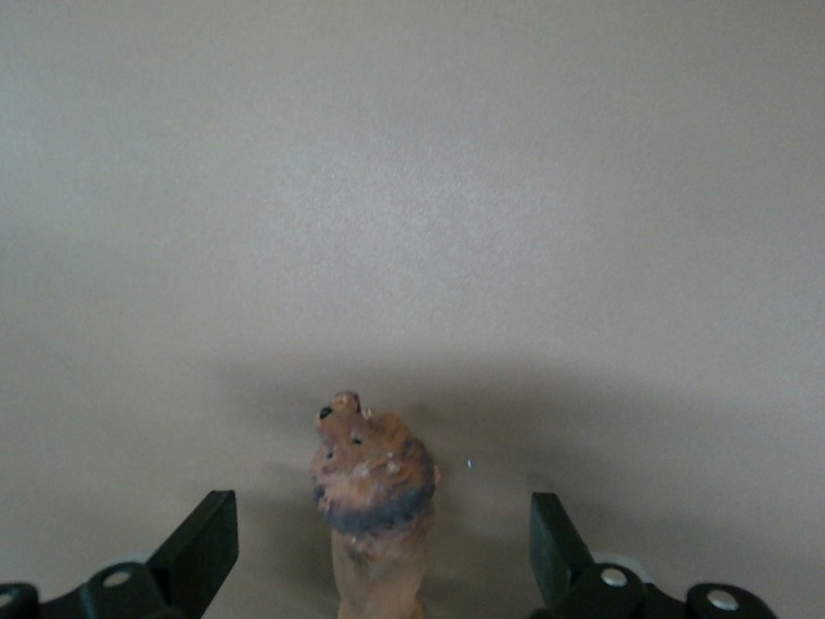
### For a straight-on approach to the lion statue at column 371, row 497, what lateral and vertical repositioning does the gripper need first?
left by 0.1 in; up by 0.6 in

